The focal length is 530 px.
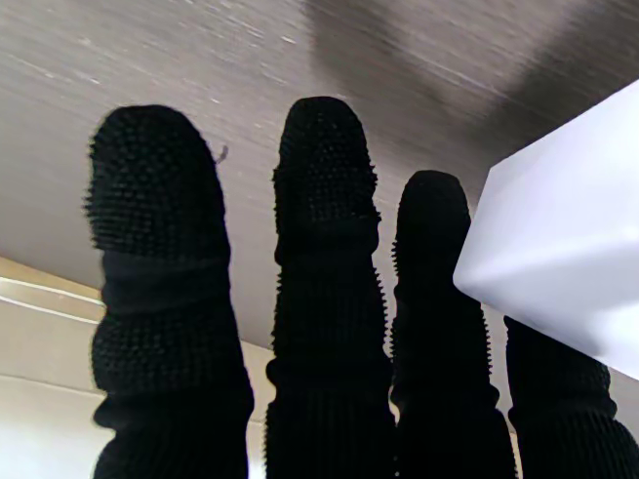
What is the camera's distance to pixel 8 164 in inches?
9.39

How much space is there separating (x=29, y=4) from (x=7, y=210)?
17.7 centimetres

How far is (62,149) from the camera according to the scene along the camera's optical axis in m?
0.209

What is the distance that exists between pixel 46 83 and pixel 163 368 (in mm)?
126

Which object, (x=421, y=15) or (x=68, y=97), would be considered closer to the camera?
(x=421, y=15)

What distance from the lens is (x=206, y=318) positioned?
0.271ft

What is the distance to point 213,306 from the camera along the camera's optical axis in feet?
0.274

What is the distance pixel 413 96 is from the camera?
0.390 ft

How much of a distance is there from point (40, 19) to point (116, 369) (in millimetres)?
106

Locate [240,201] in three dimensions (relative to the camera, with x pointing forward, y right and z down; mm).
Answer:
(197, -27, -14)

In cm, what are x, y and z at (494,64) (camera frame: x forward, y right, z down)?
(10.2, 3.5, -3.6)

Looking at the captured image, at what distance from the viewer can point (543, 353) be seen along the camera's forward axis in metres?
0.101

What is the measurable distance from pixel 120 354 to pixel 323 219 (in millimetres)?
34

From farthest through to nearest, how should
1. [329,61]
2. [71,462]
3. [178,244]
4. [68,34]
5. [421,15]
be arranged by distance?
[71,462] → [68,34] → [329,61] → [421,15] → [178,244]

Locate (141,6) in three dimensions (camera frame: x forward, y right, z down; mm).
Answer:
(126, -40, -53)

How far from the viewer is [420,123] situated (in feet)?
0.413

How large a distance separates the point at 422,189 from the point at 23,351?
1.143 feet

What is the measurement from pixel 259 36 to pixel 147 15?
28mm

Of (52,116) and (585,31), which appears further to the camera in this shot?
(52,116)

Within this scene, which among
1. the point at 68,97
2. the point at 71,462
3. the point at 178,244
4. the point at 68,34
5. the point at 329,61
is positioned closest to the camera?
the point at 178,244

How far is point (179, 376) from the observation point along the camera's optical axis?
80 mm

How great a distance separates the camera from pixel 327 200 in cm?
8.7

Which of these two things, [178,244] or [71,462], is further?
[71,462]
